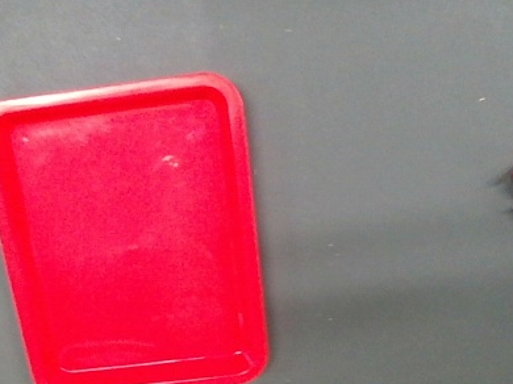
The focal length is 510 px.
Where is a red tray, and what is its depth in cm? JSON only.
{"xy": [119, 183], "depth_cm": 53.9}
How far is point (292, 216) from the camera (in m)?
0.547
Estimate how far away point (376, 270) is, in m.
0.562
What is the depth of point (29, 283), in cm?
55.7
